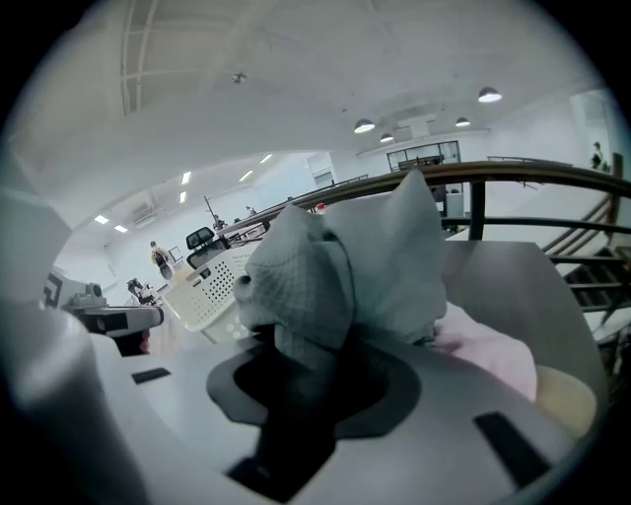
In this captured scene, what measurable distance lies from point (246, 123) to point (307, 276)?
11.663 ft

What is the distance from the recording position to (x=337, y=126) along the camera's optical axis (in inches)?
156.10

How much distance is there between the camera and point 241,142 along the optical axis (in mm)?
2229

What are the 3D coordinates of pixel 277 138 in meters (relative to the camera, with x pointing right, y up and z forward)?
(-0.877, 2.609, 2.762)

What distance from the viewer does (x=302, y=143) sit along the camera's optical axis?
330.6cm

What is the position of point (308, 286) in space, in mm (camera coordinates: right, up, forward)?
(-5, -16, 75)

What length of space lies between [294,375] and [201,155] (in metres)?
3.092

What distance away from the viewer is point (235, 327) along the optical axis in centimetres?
16.6

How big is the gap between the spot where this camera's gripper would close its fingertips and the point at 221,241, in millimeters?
1977

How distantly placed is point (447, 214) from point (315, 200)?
796.8 cm

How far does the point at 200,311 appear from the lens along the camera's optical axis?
373 millimetres

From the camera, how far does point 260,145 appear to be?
2543 mm

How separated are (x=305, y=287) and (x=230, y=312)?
0.140m

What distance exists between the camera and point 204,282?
40.2cm

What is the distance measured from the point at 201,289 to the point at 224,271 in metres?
0.097

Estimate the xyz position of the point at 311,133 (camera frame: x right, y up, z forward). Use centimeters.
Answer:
(-16.0, 331.1, 337.8)

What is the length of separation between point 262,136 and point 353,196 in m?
3.101

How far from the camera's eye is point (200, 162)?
184.2 centimetres

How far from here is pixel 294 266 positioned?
0.258 ft
